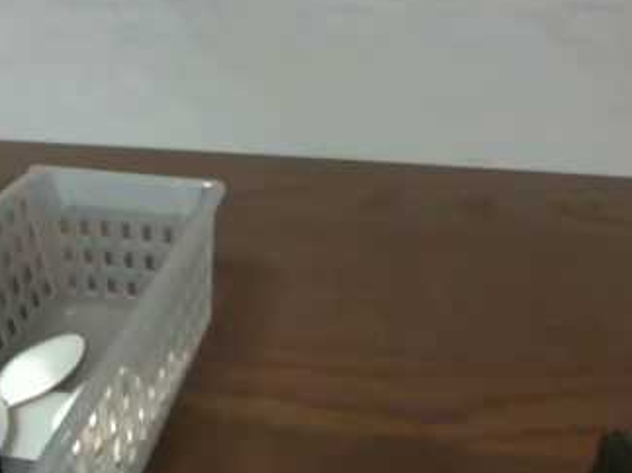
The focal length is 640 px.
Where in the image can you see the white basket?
(130,311)

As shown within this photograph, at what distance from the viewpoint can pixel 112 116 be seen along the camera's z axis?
0.61 metres

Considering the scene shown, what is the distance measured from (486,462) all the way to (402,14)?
0.38 metres

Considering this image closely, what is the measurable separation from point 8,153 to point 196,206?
345 mm

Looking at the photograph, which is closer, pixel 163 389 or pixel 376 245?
pixel 163 389

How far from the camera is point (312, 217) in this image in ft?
1.71

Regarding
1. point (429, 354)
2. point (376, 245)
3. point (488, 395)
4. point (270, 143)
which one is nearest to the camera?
point (488, 395)

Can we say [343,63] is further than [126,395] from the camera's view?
Yes

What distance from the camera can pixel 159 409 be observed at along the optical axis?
0.30 m

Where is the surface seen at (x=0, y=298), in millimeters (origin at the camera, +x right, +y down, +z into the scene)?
(-176, 34, 346)

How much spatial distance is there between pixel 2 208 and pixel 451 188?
37.7 cm

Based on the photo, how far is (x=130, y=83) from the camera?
593 millimetres

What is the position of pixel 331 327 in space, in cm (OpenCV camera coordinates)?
(0.9, 5.7, 39.7)

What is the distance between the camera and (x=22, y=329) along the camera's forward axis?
14.45 inches

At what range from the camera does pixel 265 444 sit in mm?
313

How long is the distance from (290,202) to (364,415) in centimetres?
24.8

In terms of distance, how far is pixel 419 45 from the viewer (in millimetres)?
557

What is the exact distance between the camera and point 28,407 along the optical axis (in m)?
0.32
